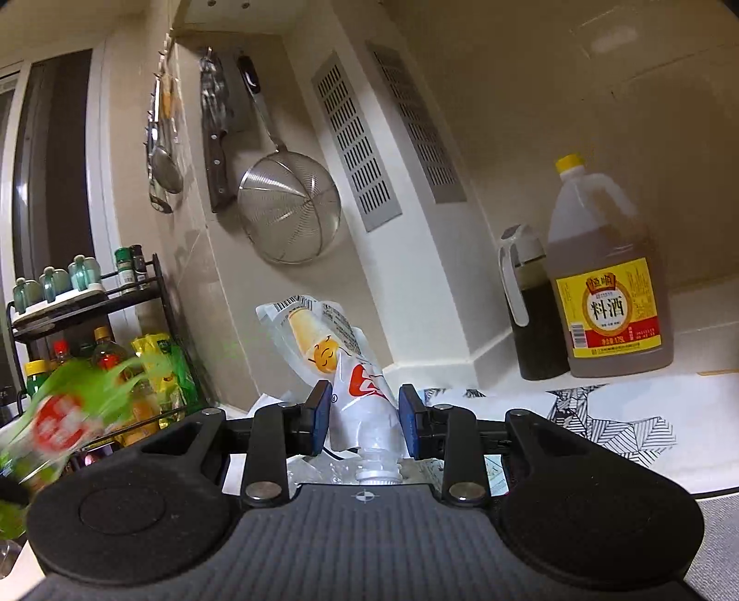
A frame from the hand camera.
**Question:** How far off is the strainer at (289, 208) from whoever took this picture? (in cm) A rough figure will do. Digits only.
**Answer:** 44

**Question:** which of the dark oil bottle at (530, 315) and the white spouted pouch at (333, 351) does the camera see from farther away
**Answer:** dark oil bottle

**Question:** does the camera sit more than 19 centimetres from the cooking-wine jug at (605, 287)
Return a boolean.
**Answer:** True

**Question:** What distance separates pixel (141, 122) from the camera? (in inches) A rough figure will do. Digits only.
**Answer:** 32

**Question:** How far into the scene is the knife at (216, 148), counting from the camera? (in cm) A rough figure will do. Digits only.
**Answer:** 42

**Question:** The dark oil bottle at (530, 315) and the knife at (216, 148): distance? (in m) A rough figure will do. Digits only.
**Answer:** 0.48

